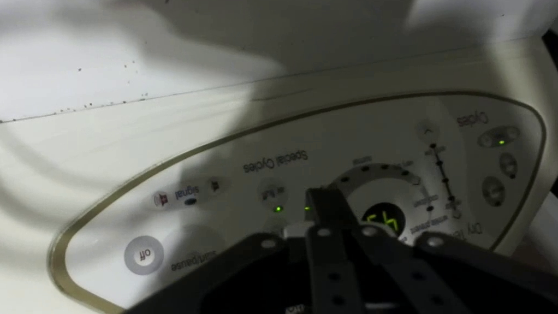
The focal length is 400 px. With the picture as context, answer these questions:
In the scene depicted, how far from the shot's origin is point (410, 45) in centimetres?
29.2

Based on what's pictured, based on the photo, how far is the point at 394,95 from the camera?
28.2cm

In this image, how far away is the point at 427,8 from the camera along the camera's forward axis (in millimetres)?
270

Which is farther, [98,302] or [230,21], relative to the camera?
[230,21]

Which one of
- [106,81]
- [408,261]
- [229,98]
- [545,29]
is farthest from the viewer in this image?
[545,29]

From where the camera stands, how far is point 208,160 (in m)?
0.221

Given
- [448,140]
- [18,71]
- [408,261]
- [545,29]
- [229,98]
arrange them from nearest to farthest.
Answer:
[408,261], [18,71], [229,98], [448,140], [545,29]

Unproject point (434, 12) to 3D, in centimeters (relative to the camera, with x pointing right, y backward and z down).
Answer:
(10.4, -27.8, -9.6)

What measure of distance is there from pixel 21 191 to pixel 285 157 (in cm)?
13.8

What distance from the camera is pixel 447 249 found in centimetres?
11.8

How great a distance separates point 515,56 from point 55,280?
368mm

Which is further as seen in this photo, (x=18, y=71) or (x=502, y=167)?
(x=502, y=167)

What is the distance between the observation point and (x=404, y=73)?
29.2 centimetres

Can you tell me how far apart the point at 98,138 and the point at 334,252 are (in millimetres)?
143

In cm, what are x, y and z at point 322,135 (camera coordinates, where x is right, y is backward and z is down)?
(2.7, -25.1, -1.3)

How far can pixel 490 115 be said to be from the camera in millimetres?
313

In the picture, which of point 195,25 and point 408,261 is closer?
point 408,261

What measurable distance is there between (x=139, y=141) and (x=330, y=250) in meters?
0.133

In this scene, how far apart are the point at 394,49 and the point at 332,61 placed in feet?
0.171

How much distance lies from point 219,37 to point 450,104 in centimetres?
18.1

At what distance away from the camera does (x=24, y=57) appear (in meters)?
0.167

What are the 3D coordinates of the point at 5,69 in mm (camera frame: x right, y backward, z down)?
(-119, -167, -38)

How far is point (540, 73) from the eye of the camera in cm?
35.2
